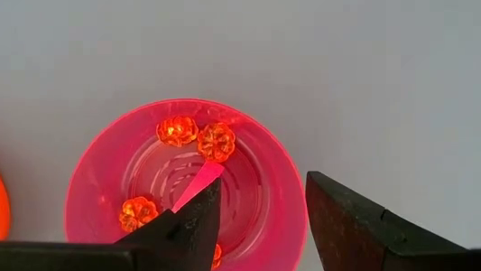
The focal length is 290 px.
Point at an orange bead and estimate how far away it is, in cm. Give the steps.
Position in the image: (176, 130)
Opposite edges: (159, 138), (195, 124)
Apparent size = sqrt((195 - 159)**2 + (138 - 124)**2) = 39 px
Actual size ~ 2.2 cm
Depth = focal length * actual size / apparent size = 290 * 2.2 / 39 = 16.4 cm
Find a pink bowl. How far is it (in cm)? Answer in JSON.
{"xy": [130, 166], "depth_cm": 17.8}
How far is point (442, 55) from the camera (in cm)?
19.0
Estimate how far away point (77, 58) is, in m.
0.182
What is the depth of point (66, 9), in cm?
17.9
